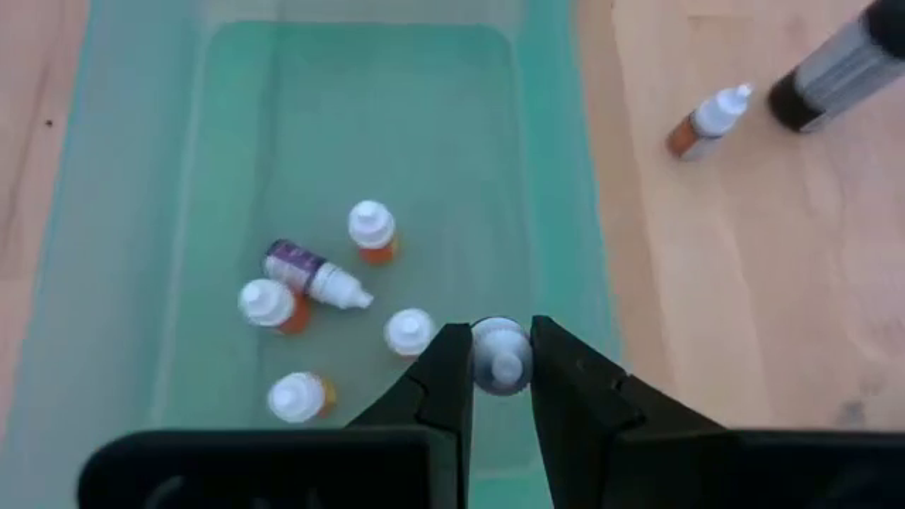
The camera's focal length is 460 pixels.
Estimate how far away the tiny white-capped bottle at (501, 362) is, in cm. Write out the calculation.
Physical size ≈ 1.6 cm
Endpoints: (500, 317), (503, 394)
Size in pixels = √((503 - 500)² + (394 - 317)²) = 77 px
Depth = focal length × physical size / size in pixels = 460 × 1.6 / 77 = 9.6 cm
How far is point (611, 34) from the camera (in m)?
0.255
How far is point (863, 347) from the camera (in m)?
0.217
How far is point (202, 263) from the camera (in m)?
0.206
